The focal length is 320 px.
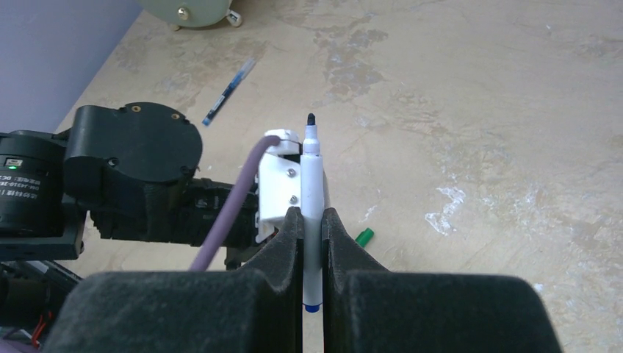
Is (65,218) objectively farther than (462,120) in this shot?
No

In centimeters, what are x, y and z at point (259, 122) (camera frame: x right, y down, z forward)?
(-9.1, -9.2, 50.2)

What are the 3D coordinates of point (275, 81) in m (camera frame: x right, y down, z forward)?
(-0.069, -0.164, 0.528)

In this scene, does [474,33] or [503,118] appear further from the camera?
[474,33]

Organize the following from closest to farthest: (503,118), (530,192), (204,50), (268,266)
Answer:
1. (268,266)
2. (530,192)
3. (503,118)
4. (204,50)

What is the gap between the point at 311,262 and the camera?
0.122 m

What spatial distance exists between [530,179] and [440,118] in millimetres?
130

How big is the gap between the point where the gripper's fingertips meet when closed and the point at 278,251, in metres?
0.059

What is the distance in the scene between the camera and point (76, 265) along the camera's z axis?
0.493 metres

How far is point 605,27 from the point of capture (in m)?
0.407

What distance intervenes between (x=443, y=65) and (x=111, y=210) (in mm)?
441

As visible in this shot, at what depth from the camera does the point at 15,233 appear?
187mm

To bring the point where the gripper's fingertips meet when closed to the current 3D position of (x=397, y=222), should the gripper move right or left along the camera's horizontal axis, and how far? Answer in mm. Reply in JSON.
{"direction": "right", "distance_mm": 98}

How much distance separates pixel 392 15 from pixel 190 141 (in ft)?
1.480

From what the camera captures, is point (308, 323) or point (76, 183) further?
point (308, 323)

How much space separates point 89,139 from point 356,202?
0.979 ft

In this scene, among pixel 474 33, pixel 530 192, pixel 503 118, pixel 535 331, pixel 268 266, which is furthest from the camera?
pixel 474 33

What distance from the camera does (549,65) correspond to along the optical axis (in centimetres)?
40.8

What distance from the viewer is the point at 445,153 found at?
399 millimetres

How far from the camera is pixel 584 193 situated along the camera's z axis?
0.338 meters

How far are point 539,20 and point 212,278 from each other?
567mm

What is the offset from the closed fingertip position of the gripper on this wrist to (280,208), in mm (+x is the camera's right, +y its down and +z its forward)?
(-23, 2, 59)

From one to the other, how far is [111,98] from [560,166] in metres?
0.765

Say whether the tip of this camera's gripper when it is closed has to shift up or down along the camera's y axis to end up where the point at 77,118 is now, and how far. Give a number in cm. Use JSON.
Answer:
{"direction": "up", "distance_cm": 5.0}

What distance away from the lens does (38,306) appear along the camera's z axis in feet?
1.448

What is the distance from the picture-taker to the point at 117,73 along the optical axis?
666mm

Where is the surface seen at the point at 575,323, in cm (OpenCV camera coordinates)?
(24.6, 13.6, 29.7)
